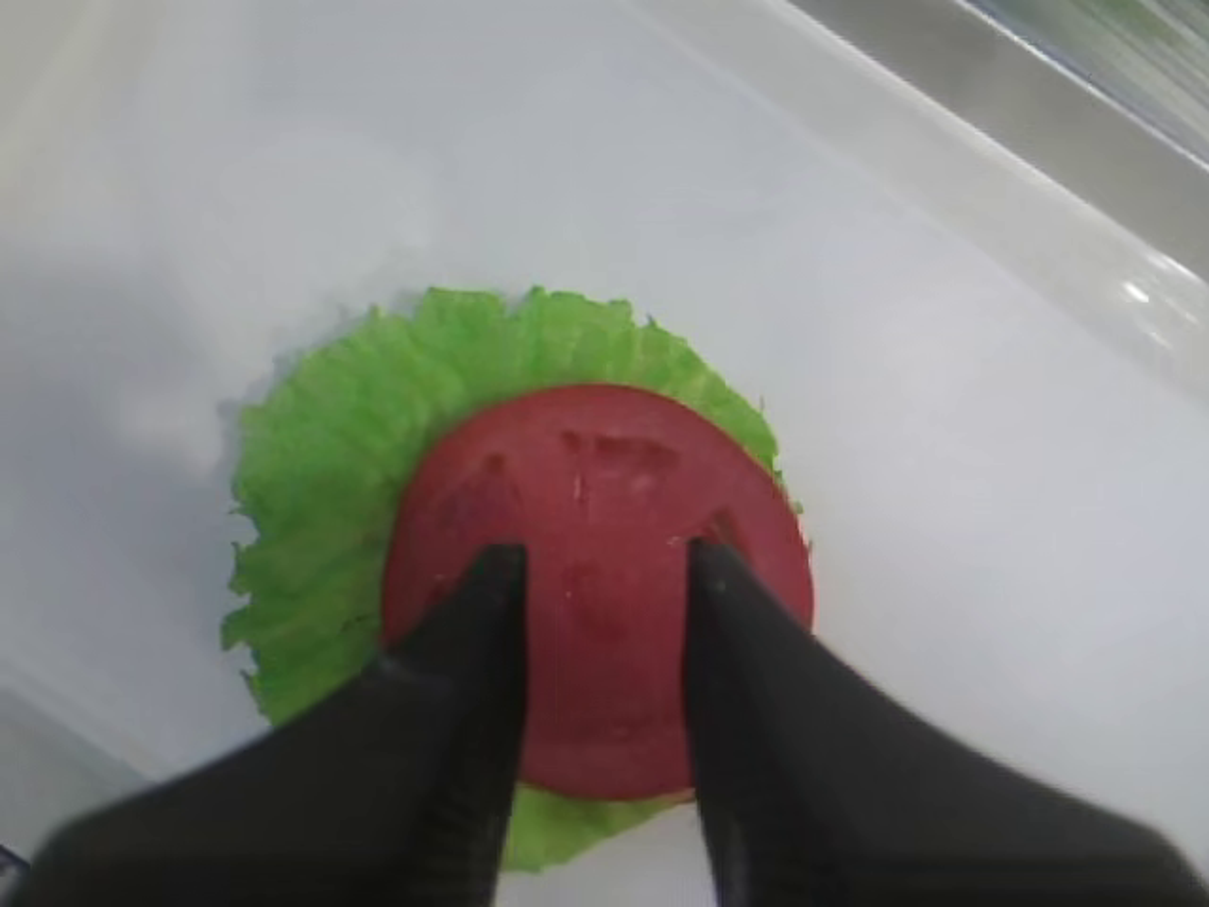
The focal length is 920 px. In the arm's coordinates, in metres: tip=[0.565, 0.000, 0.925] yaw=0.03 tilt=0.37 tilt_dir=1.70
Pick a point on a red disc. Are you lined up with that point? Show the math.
Red disc: at (595, 492)
Spot straight below the gripper: (616, 551)
Offset right in the picture ≈ -0.004 m
Offset up in the picture ≈ 0.011 m
Picture right, in the arm's axes = (cos(yaw), sin(yaw)) = (cos(0.03), sin(0.03)) = (1.000, 0.030)
Picture up, in the arm's axes = (-sin(yaw), cos(yaw)) = (-0.030, 1.000)
Move = offset right * picture right + offset up * picture up = -0.004 * (1.000, 0.030) + 0.011 * (-0.030, 1.000) = (-0.004, 0.011) m
New position = tip + move = (0.565, 0.000) + (-0.004, 0.011) = (0.561, 0.011) m
Length of the move = sqrt((-0.004)^2 + 0.011^2) = 0.012 m
Lined up (within 0.02 m)? 0.012 < 0.02, so yes
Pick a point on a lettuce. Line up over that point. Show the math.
Lettuce: at (310, 480)
Spot straight below the gripper: (616, 551)
Offset right in the picture ≈ -0.063 m
Offset up in the picture ≈ 0.013 m
Picture right, in the arm's axes = (cos(yaw), sin(yaw)) = (cos(0.03), sin(0.03)) = (1.000, 0.030)
Picture up, in the arm's axes = (-sin(yaw), cos(yaw)) = (-0.030, 1.000)
Move = offset right * picture right + offset up * picture up = -0.063 * (1.000, 0.030) + 0.013 * (-0.030, 1.000) = (-0.063, 0.011) m
New position = tip + move = (0.565, 0.000) + (-0.063, 0.011) = (0.502, 0.011) m
Length of the move = sqrt((-0.063)^2 + 0.011^2) = 0.064 m
Already lined up (within 0.02 m)? 0.064 >= 0.02, so no
